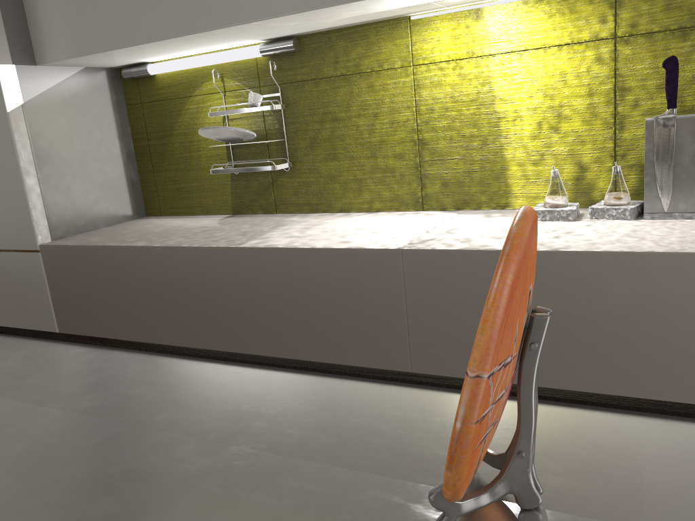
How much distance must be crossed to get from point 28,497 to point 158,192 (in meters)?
1.90

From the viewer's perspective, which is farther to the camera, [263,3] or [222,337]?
[222,337]

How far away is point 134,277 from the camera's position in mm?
1745

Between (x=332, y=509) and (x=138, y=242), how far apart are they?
4.90ft

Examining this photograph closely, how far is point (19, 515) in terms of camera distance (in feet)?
1.42

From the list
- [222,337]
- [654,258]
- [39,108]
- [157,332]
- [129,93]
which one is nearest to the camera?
[654,258]

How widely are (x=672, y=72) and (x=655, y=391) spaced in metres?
0.67

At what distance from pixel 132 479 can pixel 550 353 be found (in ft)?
3.19

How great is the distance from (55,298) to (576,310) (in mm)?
1578

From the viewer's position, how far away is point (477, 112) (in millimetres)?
1639

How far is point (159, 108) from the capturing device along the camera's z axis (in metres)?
2.14

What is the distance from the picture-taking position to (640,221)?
1.36 meters

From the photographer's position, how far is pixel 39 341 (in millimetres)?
814

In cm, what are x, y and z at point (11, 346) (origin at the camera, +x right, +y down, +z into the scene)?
(-45, 12, 81)

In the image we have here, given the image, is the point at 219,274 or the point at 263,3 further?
the point at 219,274

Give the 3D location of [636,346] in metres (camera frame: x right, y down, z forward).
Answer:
(0.56, 0.17, 1.16)

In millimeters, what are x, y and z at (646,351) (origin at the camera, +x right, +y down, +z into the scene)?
(573, 174, 1154)

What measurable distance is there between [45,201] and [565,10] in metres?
1.62

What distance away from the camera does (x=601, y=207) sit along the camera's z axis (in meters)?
1.41

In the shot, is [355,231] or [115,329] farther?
[115,329]

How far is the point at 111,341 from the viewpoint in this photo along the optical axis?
2.53 ft

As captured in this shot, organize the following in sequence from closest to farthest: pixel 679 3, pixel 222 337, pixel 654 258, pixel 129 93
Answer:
pixel 654 258
pixel 679 3
pixel 222 337
pixel 129 93

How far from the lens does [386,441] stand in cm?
48
